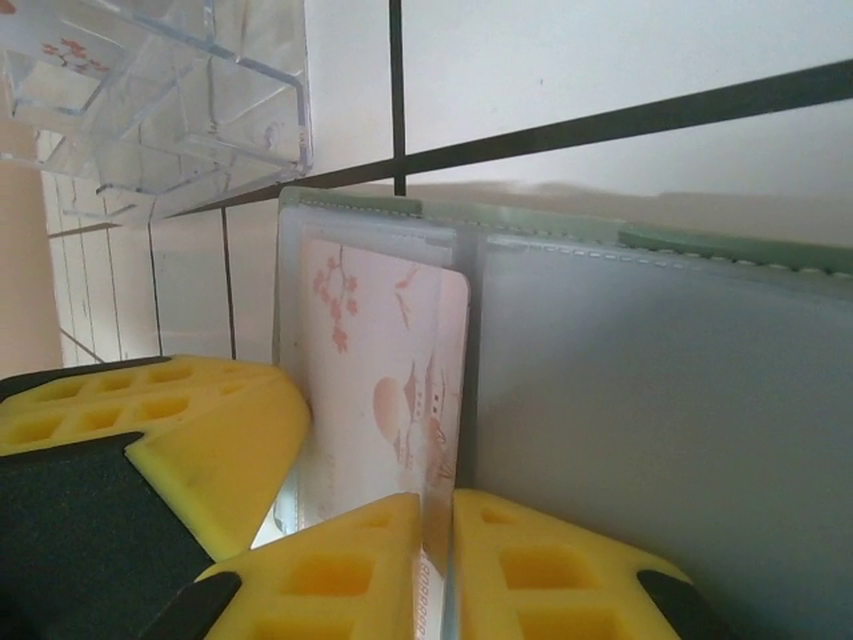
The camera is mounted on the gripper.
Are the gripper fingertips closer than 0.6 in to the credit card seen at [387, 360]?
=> nope
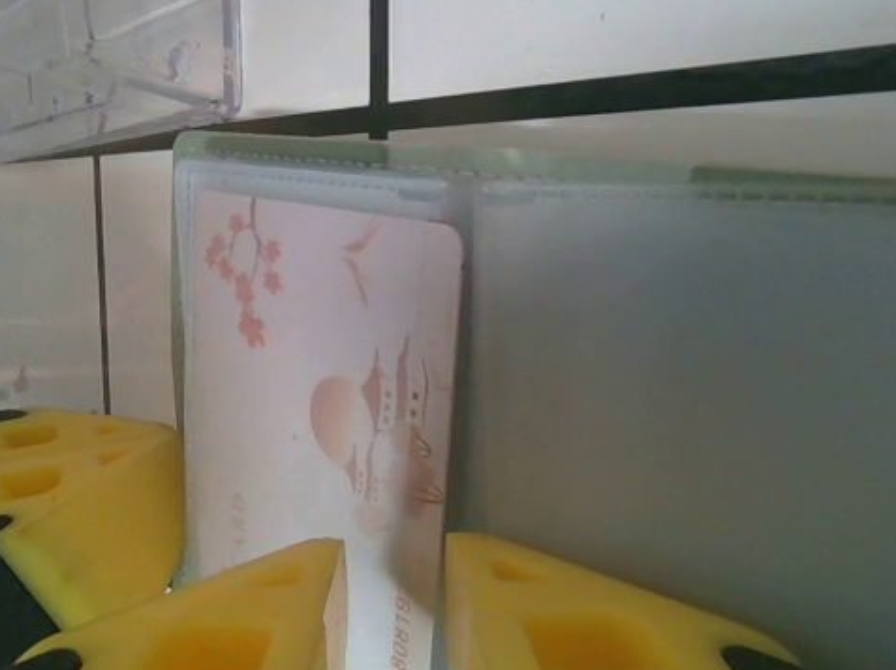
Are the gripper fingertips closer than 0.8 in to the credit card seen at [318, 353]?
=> nope
